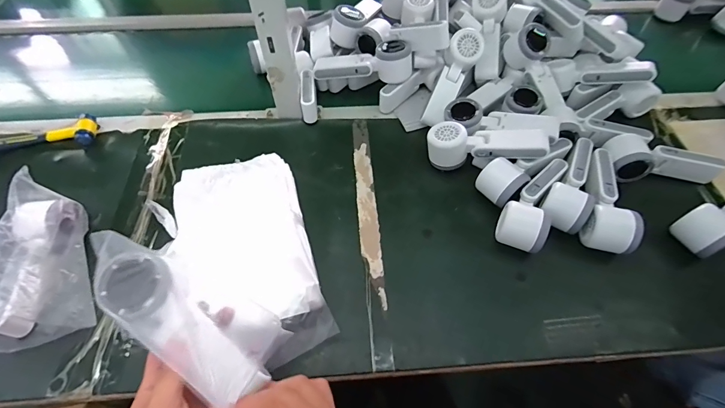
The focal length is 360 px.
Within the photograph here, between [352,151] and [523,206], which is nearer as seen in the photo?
[523,206]

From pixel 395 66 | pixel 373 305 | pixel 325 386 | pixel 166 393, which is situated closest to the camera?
pixel 166 393

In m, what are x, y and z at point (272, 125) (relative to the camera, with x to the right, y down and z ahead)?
(-0.148, -0.130, 0.595)

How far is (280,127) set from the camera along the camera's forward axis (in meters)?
0.594

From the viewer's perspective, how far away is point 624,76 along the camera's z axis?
1.904ft

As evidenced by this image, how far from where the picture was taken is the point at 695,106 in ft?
2.066

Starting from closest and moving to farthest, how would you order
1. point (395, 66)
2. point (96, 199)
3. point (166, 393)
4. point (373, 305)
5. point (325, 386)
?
point (166, 393), point (325, 386), point (373, 305), point (96, 199), point (395, 66)

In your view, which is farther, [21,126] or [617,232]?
[21,126]

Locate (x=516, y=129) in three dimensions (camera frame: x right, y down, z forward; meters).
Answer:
(0.228, -0.110, 0.528)

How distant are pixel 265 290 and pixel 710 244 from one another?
54.5 cm

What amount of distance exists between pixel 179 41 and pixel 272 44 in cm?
47.2

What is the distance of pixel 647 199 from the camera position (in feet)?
1.943

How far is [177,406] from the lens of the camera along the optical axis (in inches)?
10.80

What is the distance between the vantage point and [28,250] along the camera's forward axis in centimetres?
42.2

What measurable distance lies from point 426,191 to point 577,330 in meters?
0.260

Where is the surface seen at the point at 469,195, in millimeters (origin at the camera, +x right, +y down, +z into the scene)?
(160, -13, 528)

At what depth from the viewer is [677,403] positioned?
556 millimetres

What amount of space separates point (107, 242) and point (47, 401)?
217 mm

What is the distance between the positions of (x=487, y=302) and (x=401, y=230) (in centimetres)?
14.3

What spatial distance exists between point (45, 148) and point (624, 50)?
3.315 ft

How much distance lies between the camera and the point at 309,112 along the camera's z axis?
599 millimetres

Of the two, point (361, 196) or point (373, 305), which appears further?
point (361, 196)

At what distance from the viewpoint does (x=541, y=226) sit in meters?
0.442
